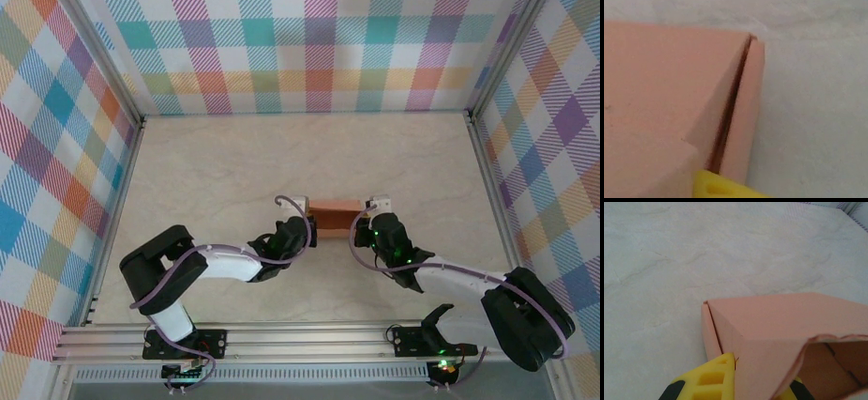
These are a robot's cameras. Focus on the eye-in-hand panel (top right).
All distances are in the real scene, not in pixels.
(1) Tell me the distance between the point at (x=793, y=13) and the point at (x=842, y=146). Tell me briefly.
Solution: Around 80 millimeters.
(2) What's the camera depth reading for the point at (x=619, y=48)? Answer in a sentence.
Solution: That's 145 millimeters.
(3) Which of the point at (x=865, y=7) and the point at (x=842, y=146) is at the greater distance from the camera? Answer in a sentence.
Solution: The point at (x=865, y=7) sits farther back.
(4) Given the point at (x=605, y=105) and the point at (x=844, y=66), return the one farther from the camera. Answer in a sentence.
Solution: The point at (x=844, y=66) lies farther out.
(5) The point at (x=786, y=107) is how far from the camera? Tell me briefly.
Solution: About 194 millimeters from the camera.
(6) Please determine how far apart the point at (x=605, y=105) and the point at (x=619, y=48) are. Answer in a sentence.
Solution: My estimate is 51 millimeters.
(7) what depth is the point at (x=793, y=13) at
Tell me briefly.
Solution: Roughly 220 millimeters.
